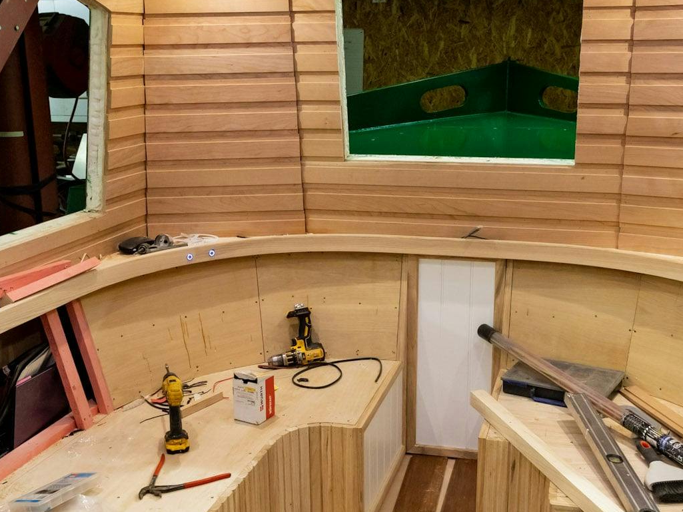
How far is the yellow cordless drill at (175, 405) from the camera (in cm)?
368.9
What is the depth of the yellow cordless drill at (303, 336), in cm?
468.4
